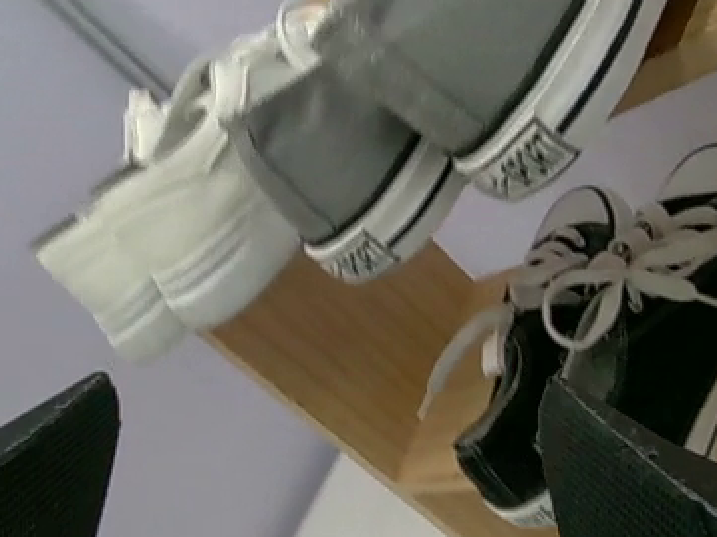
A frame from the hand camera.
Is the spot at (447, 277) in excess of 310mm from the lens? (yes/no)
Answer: Yes.
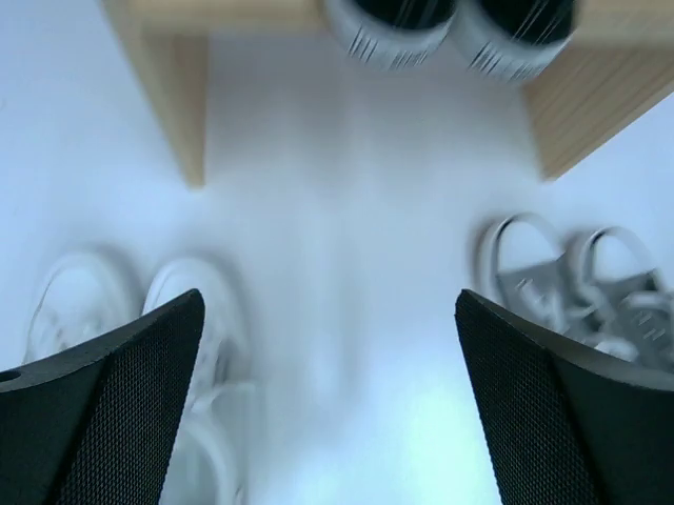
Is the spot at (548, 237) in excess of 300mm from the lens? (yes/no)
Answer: Yes.
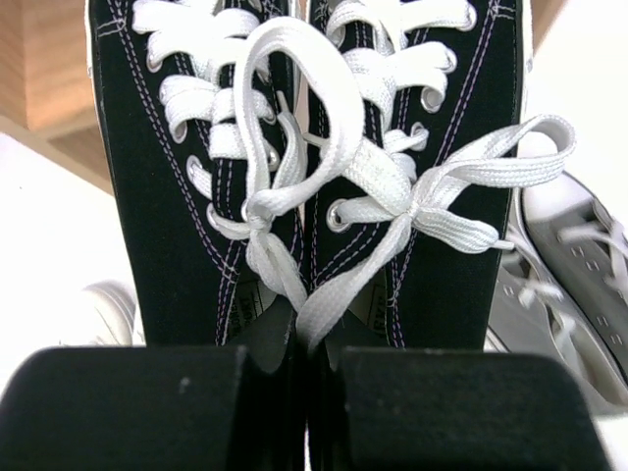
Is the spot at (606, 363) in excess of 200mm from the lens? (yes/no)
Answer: Yes.
